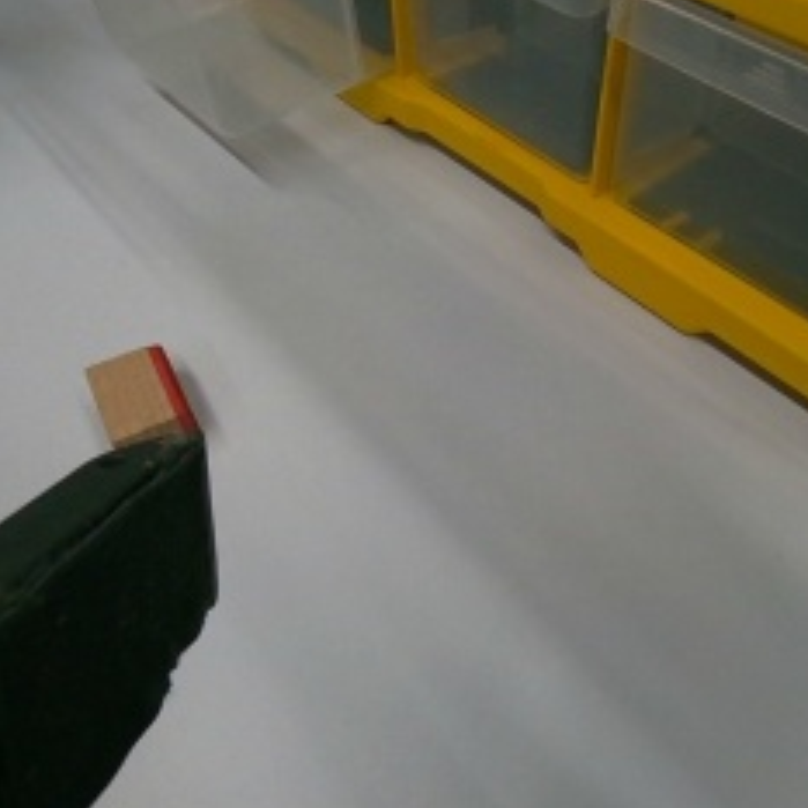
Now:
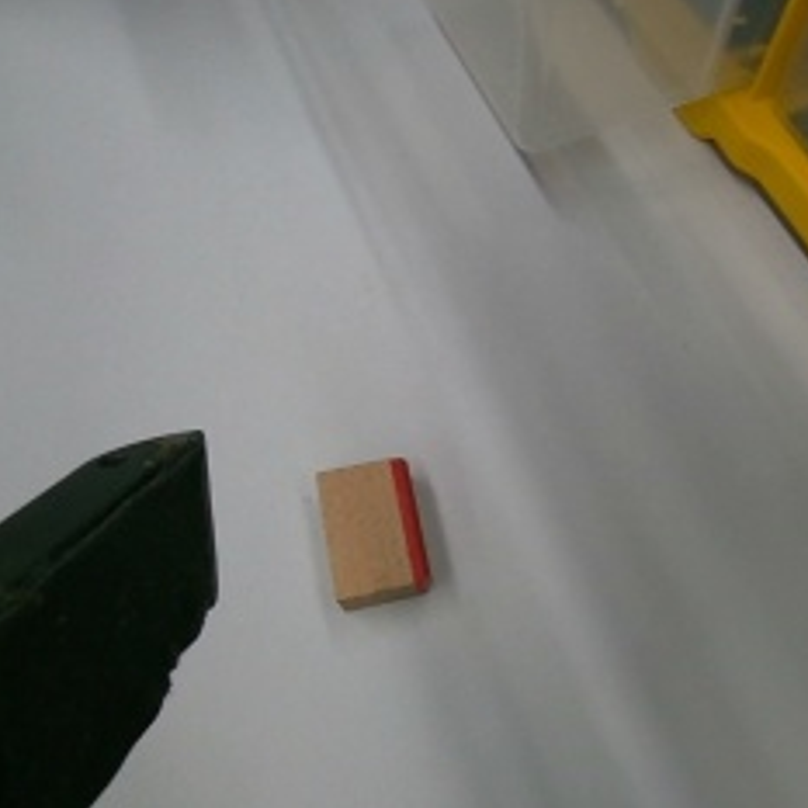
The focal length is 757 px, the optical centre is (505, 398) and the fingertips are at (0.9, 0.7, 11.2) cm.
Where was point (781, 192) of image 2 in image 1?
[439, 130]
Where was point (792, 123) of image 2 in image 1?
[435, 85]
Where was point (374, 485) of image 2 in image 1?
[135, 365]
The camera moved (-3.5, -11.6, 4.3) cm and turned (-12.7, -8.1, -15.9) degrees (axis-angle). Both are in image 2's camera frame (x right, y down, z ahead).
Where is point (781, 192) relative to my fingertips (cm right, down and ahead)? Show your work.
Same point in image 1: (439, 130)
Lens distortion: small
With the camera's turn undone = (439, 130) rotated by (12.7, 8.1, 15.9) degrees = (654, -72)
Disparity in y = -72 − 192 = -264 px
Pixels from centre = -72 − 398 = -470 px
Depth = (focal length × move down − pixels from centre × move ahead) ÷ disparity = (757 × (-11.6) − (-470) × 4.3) ÷ (-264) = (-8781.2 − (-2021)) ÷ (-264) = -6760.2 ÷ (-264) = 25.6 cm
Right of the camera = (x − centre x) × depth ÷ focal length = (781 − 505) × 25.6 ÷ 757 = 9.3 cm
Down from the camera = (y − centre y) × depth ÷ focal length = (192 − 398) × 25.6 ÷ 757 = -7.0 cm
Offset = (right, down, depth) − fingertips = (9.3, -7.0, 25.6) − (0.9, 0.7, 11.2) = (8.4, -7.7, 14.4) cm
If I closed now, would that point be between the fingertips? no
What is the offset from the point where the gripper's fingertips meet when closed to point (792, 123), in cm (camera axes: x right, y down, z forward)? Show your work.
Same point in image 1: (435, 85)
Lens distortion: small
With the camera's turn undone = (435, 85) rotated by (12.7, 8.1, 15.9) degrees = (665, -129)
Disparity in y = -129 − 123 = -252 px
Pixels from centre = -129 − 398 = -527 px
Depth = (focal length × move down − pixels from centre × move ahead) ÷ disparity = (757 × (-11.6) − (-527) × 4.3) ÷ (-252) = (-8781.2 − (-2266.1)) ÷ (-252) = -6515.1 ÷ (-252) = 25.9 cm
Right of the camera ≈ 9.9 cm
Down from the camera ≈ -9.5 cm
Offset = (right, down, depth) − fingertips = (9.9, -9.5, 25.9) − (0.9, 0.7, 11.2) = (9.0, -10.2, 14.7) cm
If I closed now, would that point be between the fingertips? no
